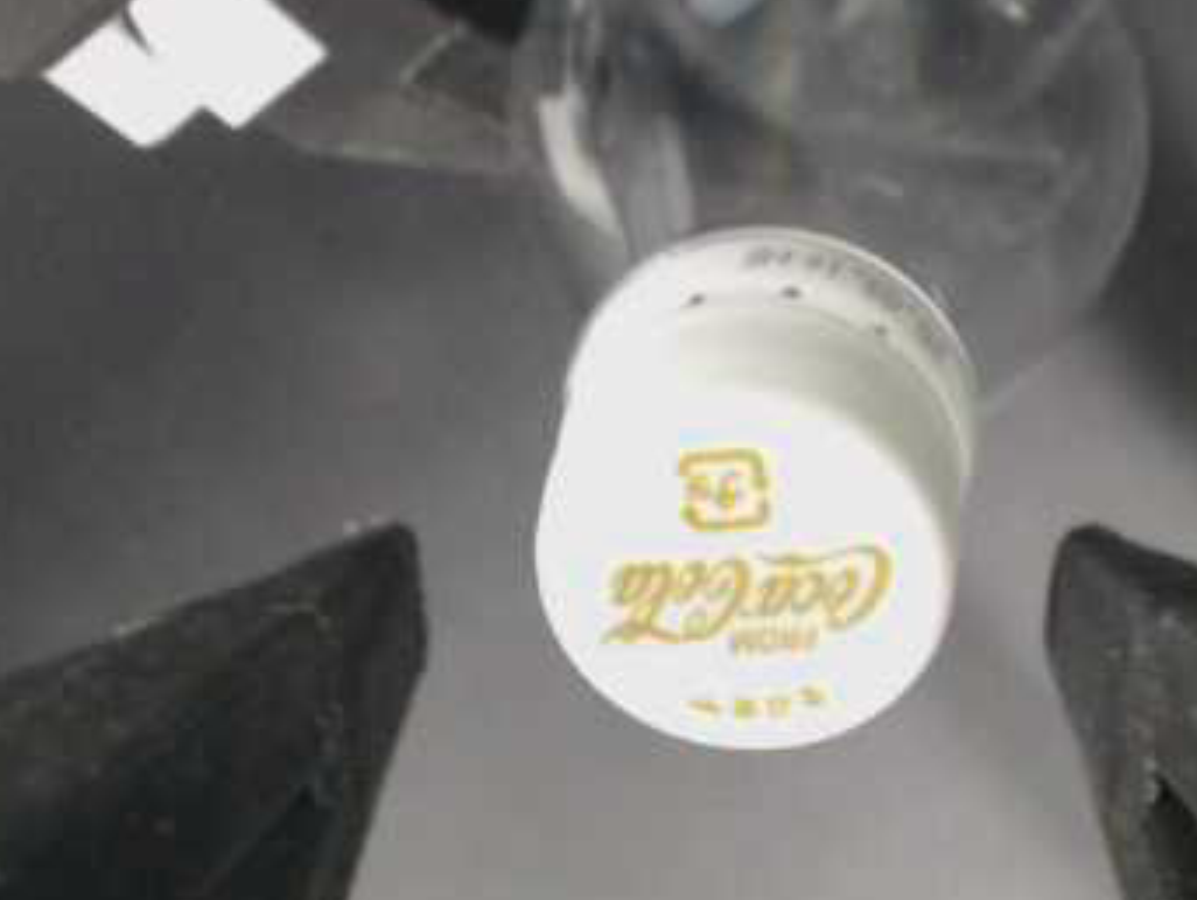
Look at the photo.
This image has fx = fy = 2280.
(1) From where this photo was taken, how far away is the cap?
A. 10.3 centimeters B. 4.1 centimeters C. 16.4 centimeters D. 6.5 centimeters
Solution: C.
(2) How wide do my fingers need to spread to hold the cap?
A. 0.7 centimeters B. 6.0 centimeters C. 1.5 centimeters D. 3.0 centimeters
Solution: D.
